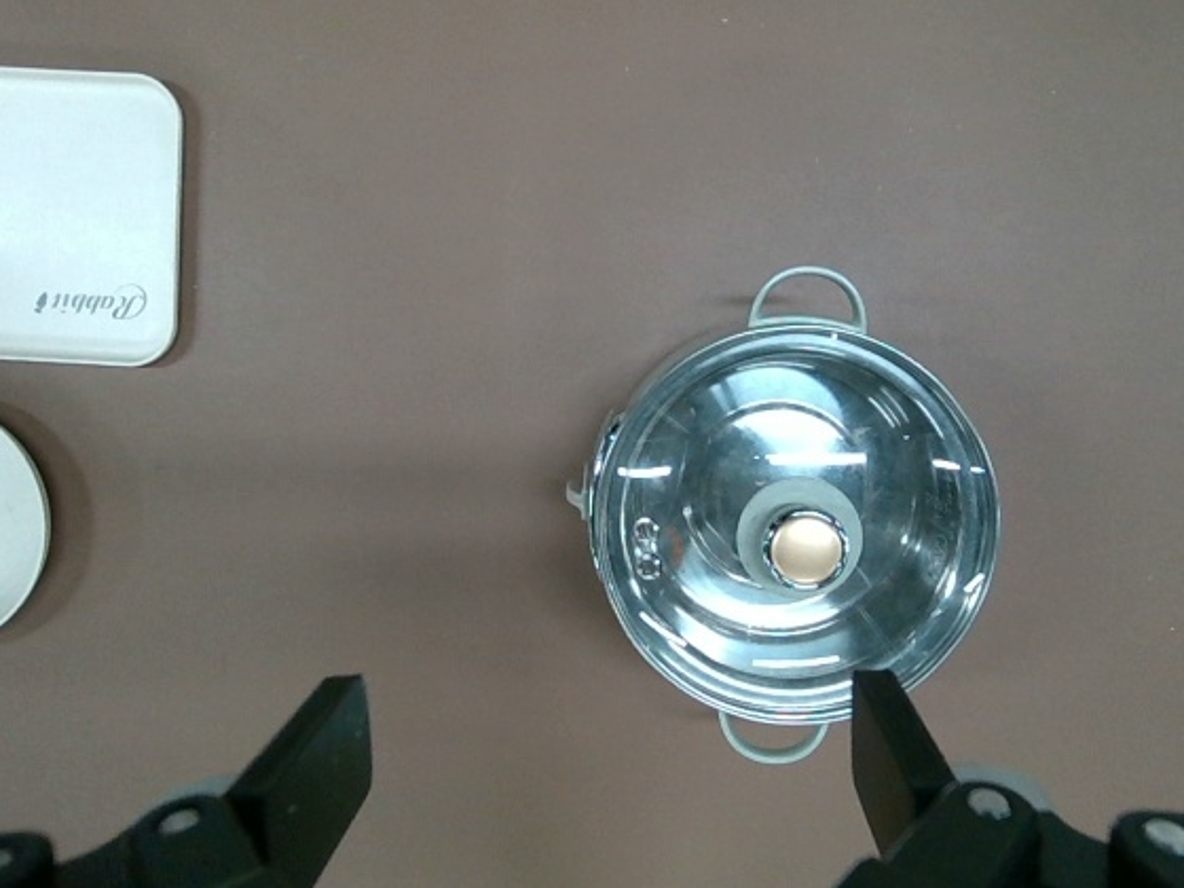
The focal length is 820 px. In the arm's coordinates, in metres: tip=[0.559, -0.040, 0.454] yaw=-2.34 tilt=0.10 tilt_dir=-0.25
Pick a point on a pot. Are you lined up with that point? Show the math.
Pot: at (783, 500)
Where the gripper would land: (672, 457)
Gap right in the image ≈ 0.065 m
Gap up in the image ≈ -0.012 m
Image right, in the arm's axes = (cos(yaw), sin(yaw)) = (cos(-2.34), sin(-2.34)) = (-0.696, -0.718)
Image up, in the arm's axes = (-sin(yaw), cos(yaw)) = (0.718, -0.696)
Move = gap right · image right + gap up · image up = 0.065 · (-0.696, -0.718) + (-0.012) · (0.718, -0.696) = (-0.054, -0.038) m
Goal = tip + move = (0.559, -0.040) + (-0.054, -0.038) = (0.505, -0.078) m
Distance to move = √((-0.054)² + (-0.038)²) = 0.066 m
Lined up (within 0.02 m)? 0.066 ≥ 0.02, so no
